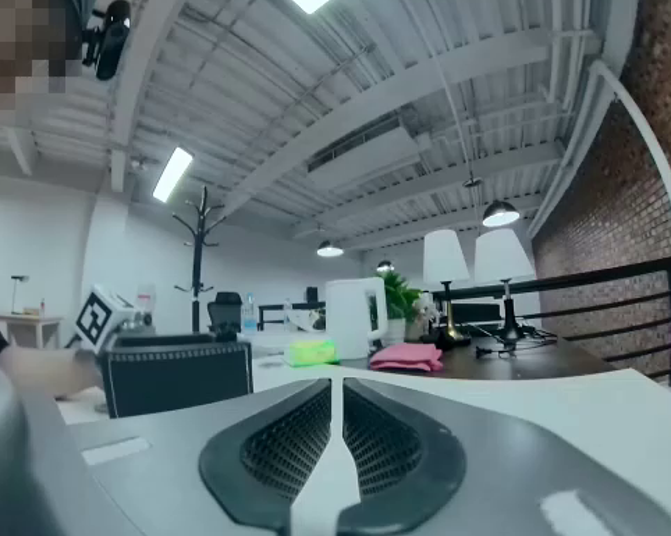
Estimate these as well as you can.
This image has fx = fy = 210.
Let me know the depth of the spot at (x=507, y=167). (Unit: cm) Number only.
256.0
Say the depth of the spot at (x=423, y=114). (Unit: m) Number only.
2.150
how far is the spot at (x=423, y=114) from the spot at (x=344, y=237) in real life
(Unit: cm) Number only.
360.8
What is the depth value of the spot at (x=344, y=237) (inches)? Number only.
216.2
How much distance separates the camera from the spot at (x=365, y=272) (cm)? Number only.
514.9
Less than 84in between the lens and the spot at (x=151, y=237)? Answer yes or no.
No
